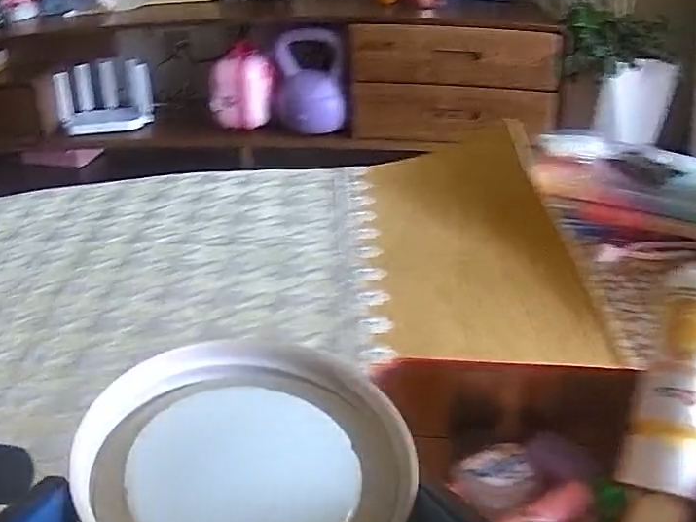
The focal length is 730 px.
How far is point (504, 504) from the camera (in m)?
0.32
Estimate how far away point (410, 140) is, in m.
1.68
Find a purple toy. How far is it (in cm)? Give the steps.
Pixel: (311, 99)
Endpoints: (280, 82), (342, 80)
Size in pixels = sqrt((342 - 280)**2 + (82 - 80)**2) = 62 px
True size ~ 15.1 cm
Depth = focal length * true size / size in pixels = 730 * 15.1 / 62 = 177.8 cm
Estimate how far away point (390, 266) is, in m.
0.56
